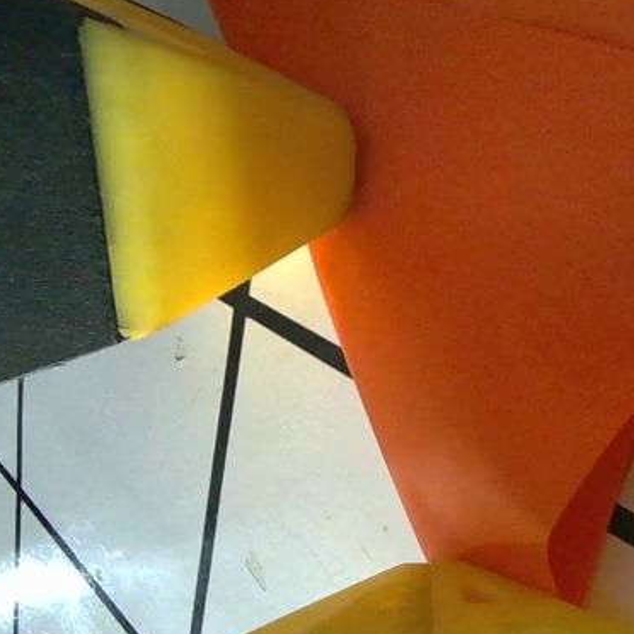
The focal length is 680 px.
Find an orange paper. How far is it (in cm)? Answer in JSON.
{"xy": [527, 263], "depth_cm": 8.2}
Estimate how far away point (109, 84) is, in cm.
6.9
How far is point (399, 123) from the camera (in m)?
0.092
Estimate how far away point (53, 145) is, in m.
0.070
